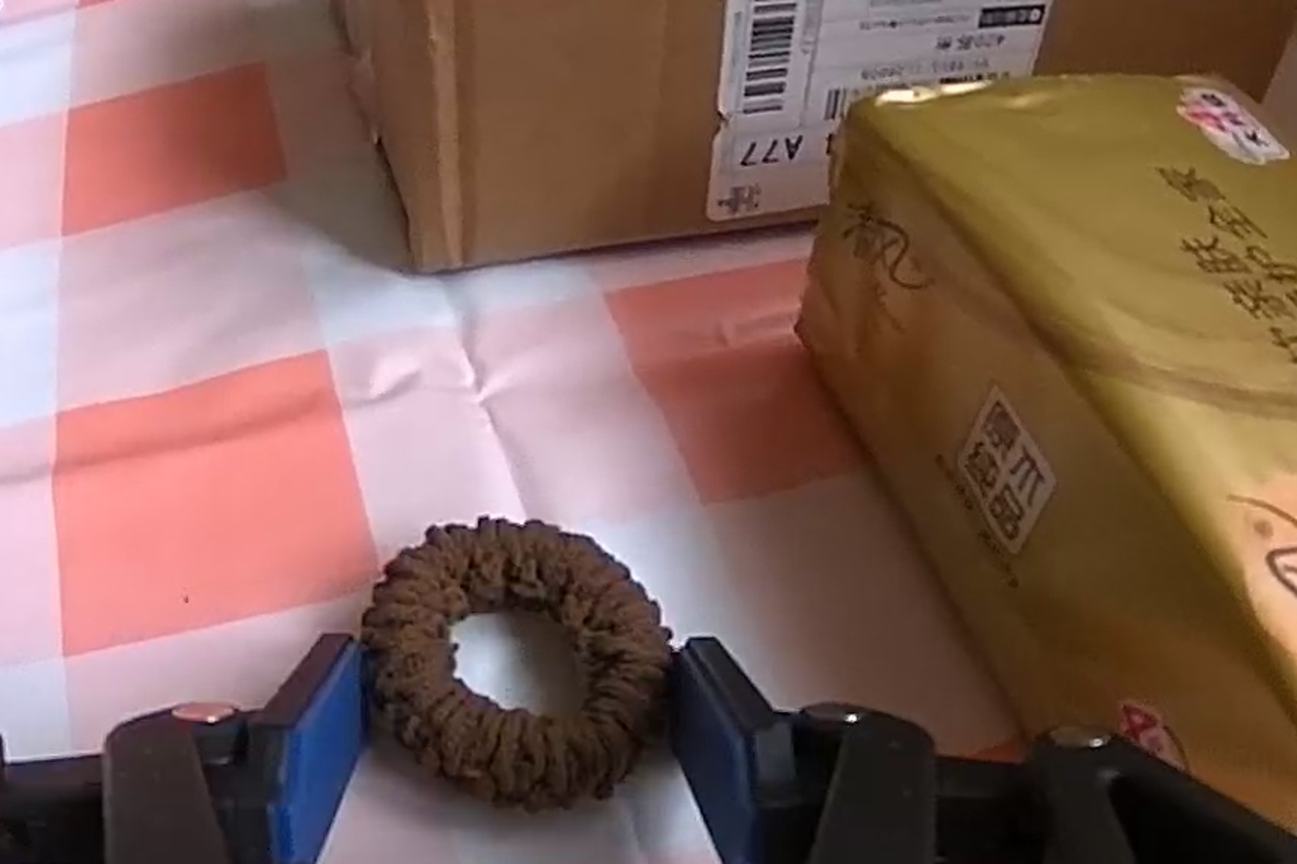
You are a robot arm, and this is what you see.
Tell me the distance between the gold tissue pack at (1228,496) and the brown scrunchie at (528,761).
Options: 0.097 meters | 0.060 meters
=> 0.097 meters
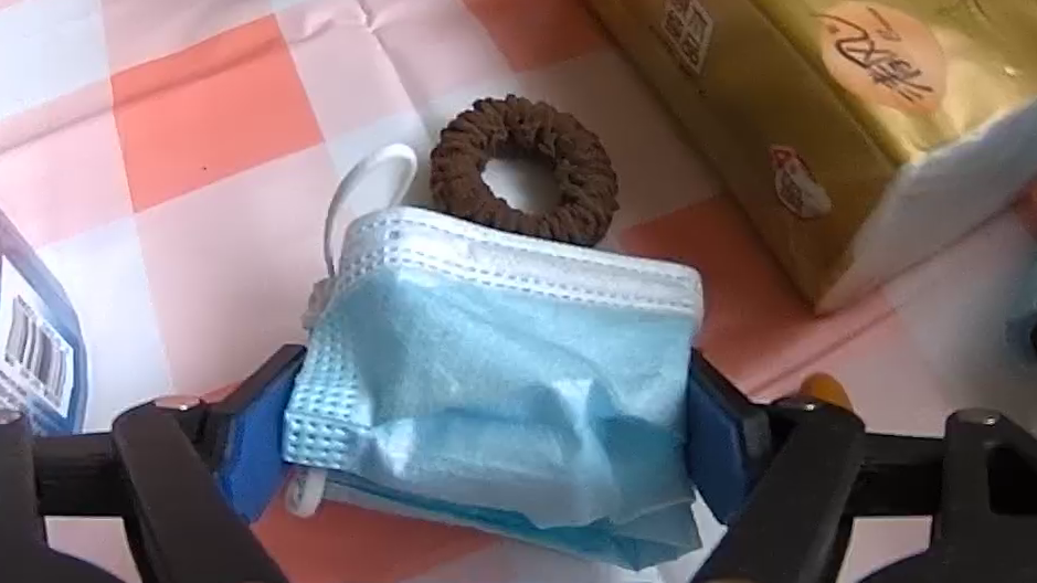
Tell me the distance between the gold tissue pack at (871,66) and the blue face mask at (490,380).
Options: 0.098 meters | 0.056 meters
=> 0.098 meters
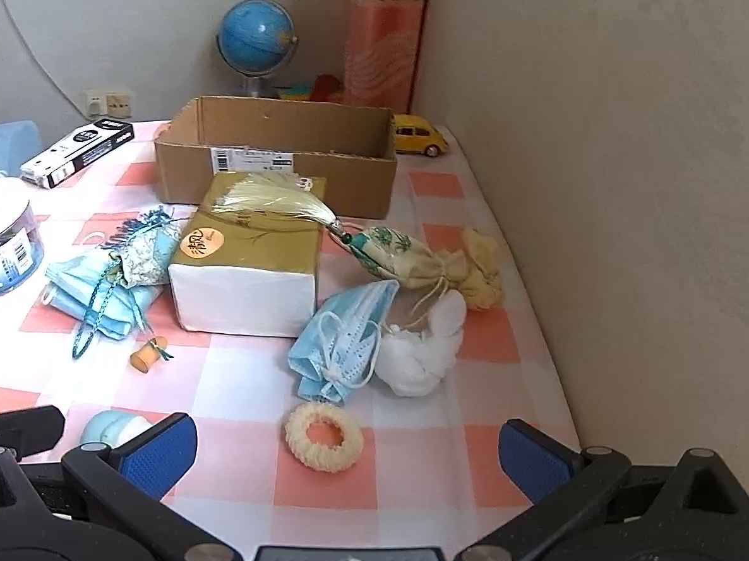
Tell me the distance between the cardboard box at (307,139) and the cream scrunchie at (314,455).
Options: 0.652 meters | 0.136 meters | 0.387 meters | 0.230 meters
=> 0.387 meters
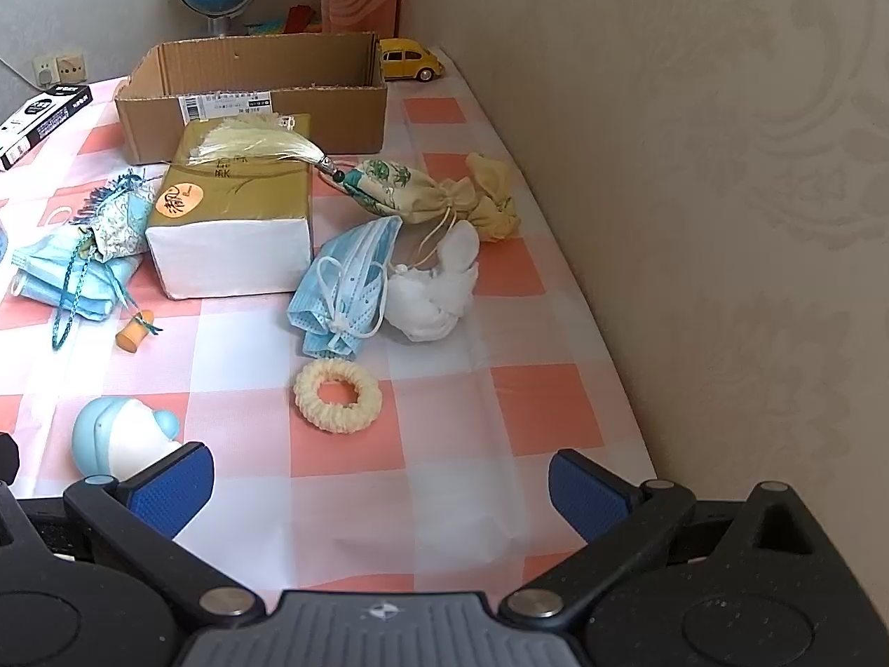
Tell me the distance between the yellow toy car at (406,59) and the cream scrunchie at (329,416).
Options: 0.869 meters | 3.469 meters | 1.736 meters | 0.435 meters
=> 0.435 meters
